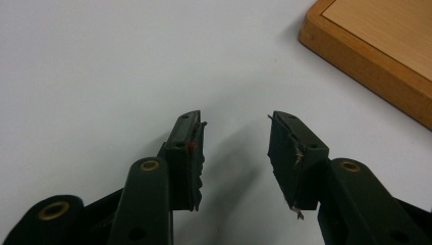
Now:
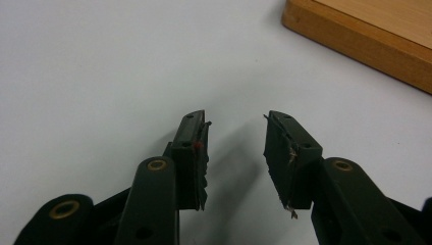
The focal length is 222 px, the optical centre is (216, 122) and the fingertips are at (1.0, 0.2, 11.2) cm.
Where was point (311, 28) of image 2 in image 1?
[324, 47]
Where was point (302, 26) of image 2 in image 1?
[316, 44]
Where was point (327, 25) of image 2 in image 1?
[340, 47]
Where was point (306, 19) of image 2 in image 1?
[320, 39]
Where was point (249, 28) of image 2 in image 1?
[266, 40]
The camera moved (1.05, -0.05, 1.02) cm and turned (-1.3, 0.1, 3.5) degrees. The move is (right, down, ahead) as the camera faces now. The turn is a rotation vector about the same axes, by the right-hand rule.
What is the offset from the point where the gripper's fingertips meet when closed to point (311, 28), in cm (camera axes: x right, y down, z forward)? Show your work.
Same point in image 1: (324, 47)
Lens distortion: small
With the camera's turn undone = (324, 47) rotated by (1.3, -0.1, -3.5) degrees = (319, 35)
Shift in x = 319 - 311 = 8 px, too small to triangulate
Estimated depth ≈ 14.3 cm
Right of the camera = (x - centre x) × depth / focal length = (311 - 216) × 14.3 / 222 = 6.1 cm
Down from the camera = (y - centre y) × depth / focal length = (28 - 122) × 14.3 / 222 = -6.1 cm
Offset = (right, down, depth) - fingertips = (6.1, -6.1, 14.3) - (1.0, 0.2, 11.2) = (5.1, -6.3, 3.1) cm
Would the fingertips close on that exact spot? no
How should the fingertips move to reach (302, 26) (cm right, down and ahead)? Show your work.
Same point in image 1: (316, 44)
Lens distortion: small
With the camera's turn undone = (316, 44) rotated by (1.3, -0.1, -3.5) degrees = (311, 32)
Shift in x = 311 - 302 = 9 px, too small to triangulate
Estimated depth ≈ 14.6 cm
Right of the camera = (x - centre x) × depth / focal length = (302 - 216) × 14.6 / 222 = 5.7 cm
Down from the camera = (y - centre y) × depth / focal length = (26 - 122) × 14.6 / 222 = -6.3 cm
Offset = (right, down, depth) - fingertips = (5.7, -6.3, 14.6) - (1.0, 0.2, 11.2) = (4.7, -6.5, 3.4) cm
Would the fingertips close on that exact spot? no
